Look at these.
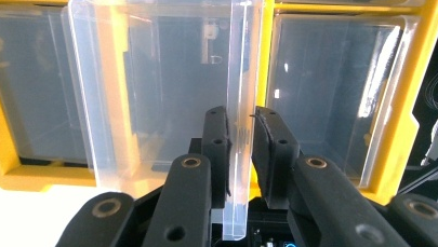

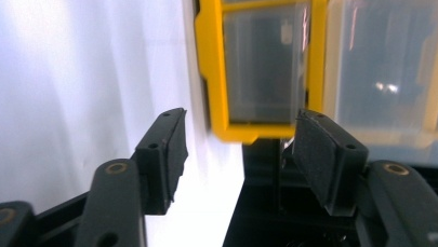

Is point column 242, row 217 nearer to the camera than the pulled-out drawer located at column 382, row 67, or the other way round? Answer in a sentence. Pretty sure it's the pulled-out drawer located at column 382, row 67.
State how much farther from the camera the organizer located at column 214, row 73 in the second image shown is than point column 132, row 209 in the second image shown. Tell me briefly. About 18.1 cm further away.
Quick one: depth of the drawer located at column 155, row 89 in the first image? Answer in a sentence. Its depth is about 16.1 cm.
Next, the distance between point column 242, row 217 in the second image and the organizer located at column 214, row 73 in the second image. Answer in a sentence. They're about 106.9 cm apart.
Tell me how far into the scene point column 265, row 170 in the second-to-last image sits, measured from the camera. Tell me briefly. Maybe 8.5 cm.
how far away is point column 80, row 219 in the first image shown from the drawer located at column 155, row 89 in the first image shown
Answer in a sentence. They're about 11.6 cm apart.
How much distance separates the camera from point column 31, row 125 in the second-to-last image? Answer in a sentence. The camera is 17.7 cm from point column 31, row 125 in the second-to-last image.
